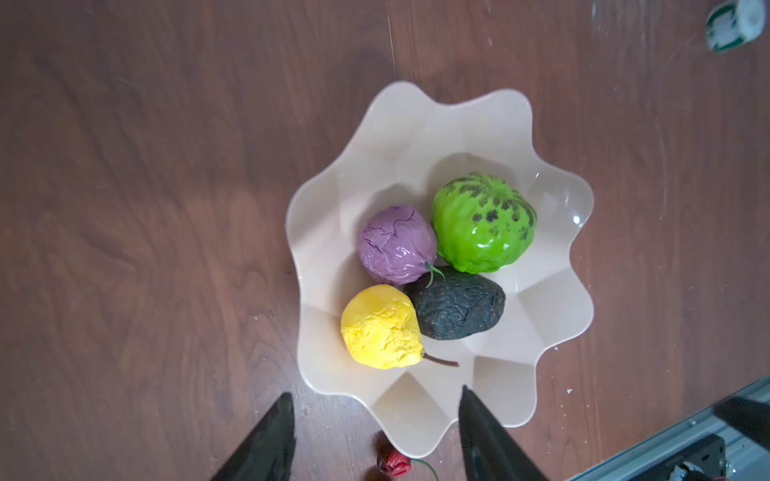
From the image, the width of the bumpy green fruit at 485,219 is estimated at 3 inches.
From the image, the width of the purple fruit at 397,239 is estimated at 2 inches.
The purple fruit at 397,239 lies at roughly 7 inches from the camera.
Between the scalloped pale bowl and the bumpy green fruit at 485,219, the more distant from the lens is the scalloped pale bowl.
